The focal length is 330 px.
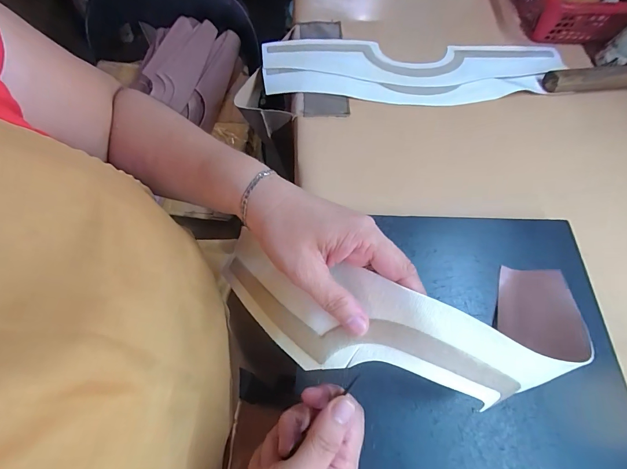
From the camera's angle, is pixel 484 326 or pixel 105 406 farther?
pixel 484 326

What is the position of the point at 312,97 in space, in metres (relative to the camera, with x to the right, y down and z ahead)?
(-0.002, -0.185, 0.446)

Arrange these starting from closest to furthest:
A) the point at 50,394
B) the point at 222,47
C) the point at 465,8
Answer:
the point at 50,394 < the point at 465,8 < the point at 222,47

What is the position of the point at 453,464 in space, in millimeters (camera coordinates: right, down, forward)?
(113, 187, 264)

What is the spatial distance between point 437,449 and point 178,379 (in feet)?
0.707

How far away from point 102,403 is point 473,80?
54.3 cm

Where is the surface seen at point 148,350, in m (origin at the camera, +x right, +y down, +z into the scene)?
(-0.089, 0.062, 0.175)

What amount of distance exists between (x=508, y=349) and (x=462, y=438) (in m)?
0.130

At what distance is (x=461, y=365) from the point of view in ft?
0.658

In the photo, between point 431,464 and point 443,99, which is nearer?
point 431,464

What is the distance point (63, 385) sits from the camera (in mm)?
123

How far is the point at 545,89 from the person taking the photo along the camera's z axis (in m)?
0.471

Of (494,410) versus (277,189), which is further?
(494,410)

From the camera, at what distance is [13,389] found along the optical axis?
4.22 inches

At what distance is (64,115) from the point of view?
9.25 inches

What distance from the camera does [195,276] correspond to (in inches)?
10.14

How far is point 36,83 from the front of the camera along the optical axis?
0.217 meters

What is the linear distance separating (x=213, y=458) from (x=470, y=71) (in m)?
0.552

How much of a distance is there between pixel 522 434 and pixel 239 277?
0.279 metres

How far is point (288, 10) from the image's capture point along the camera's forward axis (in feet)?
4.345

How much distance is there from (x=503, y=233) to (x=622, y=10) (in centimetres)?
37.7

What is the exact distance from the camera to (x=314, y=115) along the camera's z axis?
43.7 centimetres

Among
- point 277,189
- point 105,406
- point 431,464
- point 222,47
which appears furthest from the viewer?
point 222,47
